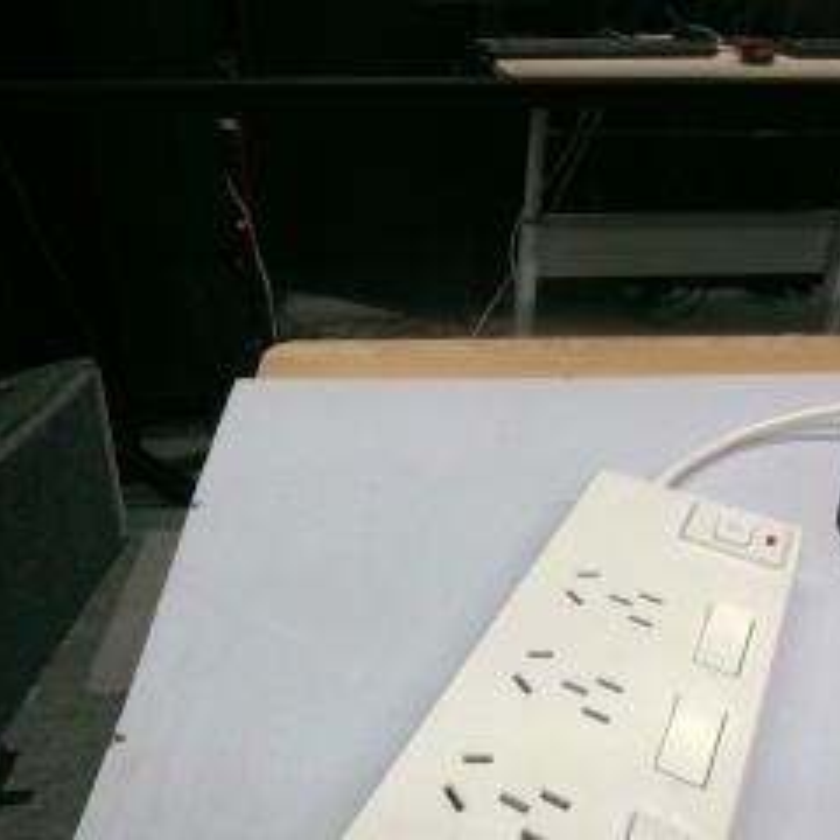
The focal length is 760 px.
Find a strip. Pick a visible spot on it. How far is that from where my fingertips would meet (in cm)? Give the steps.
Where the fingertips would meet: at (491, 434), depth ~ 11.2 cm
Strip: at (610, 691), depth ~ 23.5 cm
Forward = object depth - fingertip depth = 23.5 - 11.2 = 12.3 cm
Right of the fingertips ~ 4.8 cm
Down from the fingertips ~ 8.2 cm
Total distance = sqrt(forward**2 + right**2 + down**2) = sqrt(12.3**2 + 4.8**2 + 8.2**2) = 15.5 cm
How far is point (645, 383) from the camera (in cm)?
47.2
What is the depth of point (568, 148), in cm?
209.0
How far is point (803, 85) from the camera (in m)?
0.994
